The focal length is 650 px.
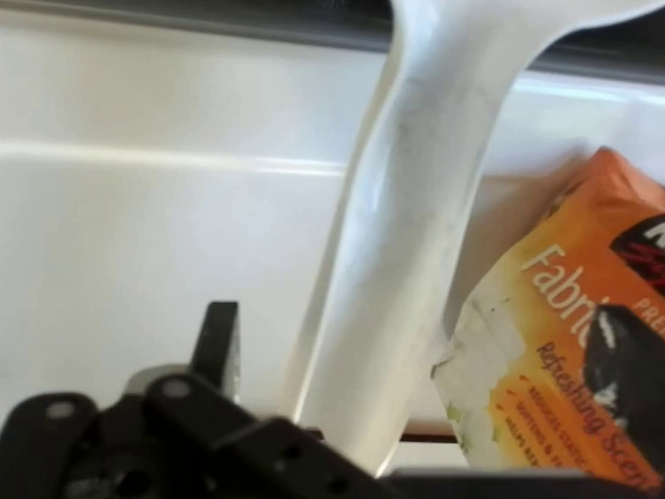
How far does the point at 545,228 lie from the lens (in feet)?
0.759

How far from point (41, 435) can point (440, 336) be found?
0.194 m

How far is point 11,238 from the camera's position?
0.203 metres

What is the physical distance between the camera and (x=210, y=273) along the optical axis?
0.749 feet

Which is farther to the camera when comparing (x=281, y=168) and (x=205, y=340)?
(x=281, y=168)

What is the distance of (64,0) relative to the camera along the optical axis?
0.224 meters

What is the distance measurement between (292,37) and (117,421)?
14.1 cm

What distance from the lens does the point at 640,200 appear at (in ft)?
0.717

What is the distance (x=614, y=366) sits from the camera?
15.1cm

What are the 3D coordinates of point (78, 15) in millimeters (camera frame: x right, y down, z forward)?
(-76, -70, 189)

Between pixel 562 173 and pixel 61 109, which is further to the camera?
pixel 562 173

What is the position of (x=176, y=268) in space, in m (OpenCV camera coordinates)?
(-0.055, 0.007, 0.224)

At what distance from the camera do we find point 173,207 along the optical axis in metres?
0.214

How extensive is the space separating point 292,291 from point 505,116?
99mm

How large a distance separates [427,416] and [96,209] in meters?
0.166

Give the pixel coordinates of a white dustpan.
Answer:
[425,226]

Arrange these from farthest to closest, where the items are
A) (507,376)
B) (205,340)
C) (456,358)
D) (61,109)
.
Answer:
(456,358)
(507,376)
(61,109)
(205,340)

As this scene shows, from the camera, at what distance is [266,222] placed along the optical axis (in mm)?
226
